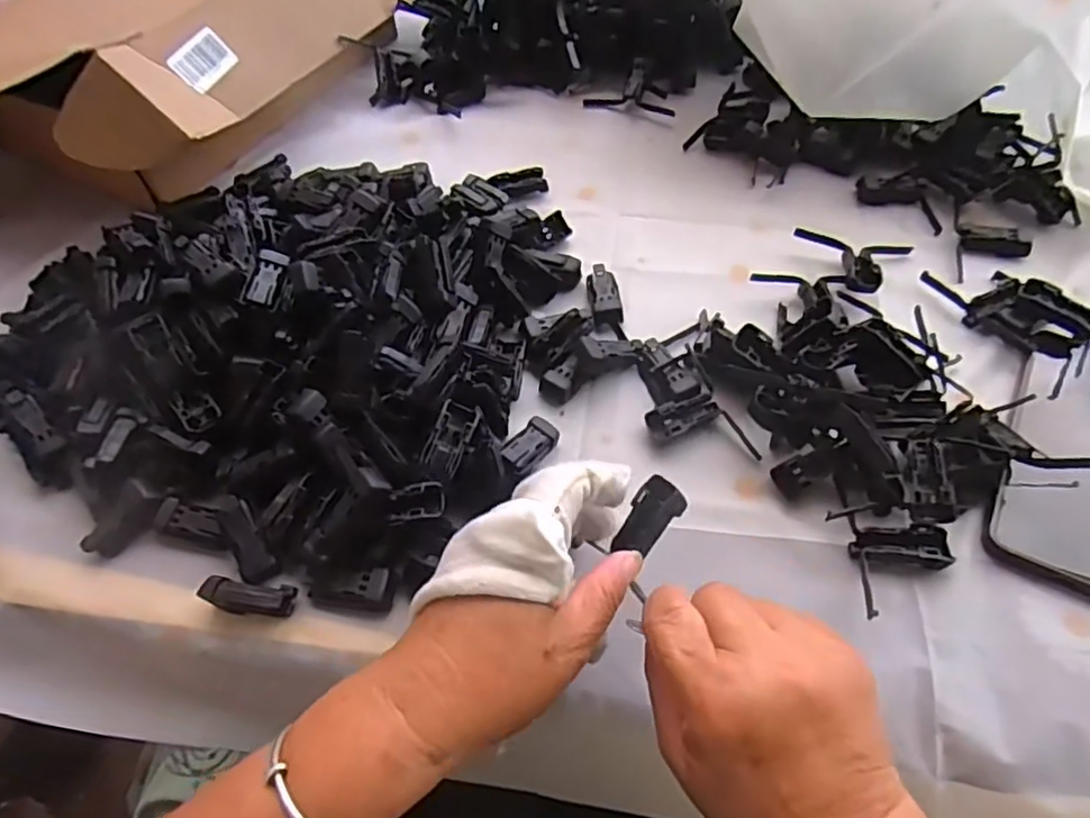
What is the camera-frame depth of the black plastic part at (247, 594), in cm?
35.6
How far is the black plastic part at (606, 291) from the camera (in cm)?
47.1
